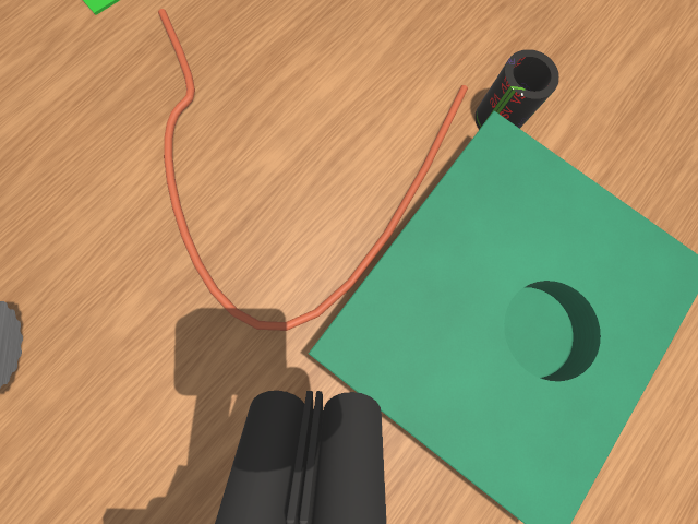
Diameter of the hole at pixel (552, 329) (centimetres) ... 5.0
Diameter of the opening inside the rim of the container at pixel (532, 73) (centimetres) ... 2.2
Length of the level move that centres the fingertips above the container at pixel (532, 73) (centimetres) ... 20.3
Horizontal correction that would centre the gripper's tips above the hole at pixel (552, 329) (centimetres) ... 12.1
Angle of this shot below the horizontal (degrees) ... 77
